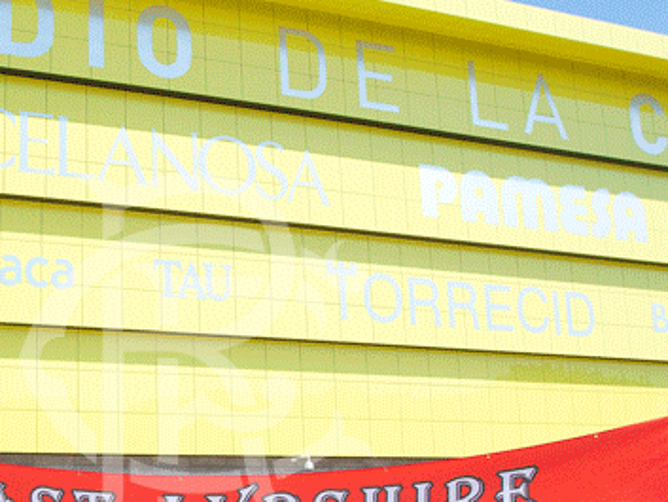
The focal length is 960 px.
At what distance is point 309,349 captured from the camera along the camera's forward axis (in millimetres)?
29940

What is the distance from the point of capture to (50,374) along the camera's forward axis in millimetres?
26095

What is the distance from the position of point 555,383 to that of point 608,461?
93.1ft

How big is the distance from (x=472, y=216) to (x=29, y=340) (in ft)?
50.3

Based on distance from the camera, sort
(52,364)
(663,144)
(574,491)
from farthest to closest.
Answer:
(663,144)
(52,364)
(574,491)

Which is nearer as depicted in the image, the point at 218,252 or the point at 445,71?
the point at 218,252

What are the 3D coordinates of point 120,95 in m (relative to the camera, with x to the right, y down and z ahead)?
(-6.49, -4.61, 29.01)

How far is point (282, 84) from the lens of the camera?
104ft

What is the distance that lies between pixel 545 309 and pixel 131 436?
49.8 feet

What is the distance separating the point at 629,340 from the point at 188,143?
17.0 meters

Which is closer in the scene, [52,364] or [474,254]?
[52,364]

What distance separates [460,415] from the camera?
31.9 metres

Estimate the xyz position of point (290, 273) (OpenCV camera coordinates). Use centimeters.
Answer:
(-143, 76, 3002)

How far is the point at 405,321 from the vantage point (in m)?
31.4

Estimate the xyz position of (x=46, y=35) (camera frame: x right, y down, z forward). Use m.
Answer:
(-8.54, -6.31, 28.39)

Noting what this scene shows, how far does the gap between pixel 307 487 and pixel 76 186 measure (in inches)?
880

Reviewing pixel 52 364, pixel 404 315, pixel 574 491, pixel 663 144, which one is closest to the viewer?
pixel 574 491

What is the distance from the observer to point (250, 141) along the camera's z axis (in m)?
30.5

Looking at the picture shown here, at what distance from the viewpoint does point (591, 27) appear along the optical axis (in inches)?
1431

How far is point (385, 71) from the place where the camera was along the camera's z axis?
110ft

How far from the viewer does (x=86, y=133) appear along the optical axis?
92.2 ft

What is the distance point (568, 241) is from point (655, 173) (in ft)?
16.4
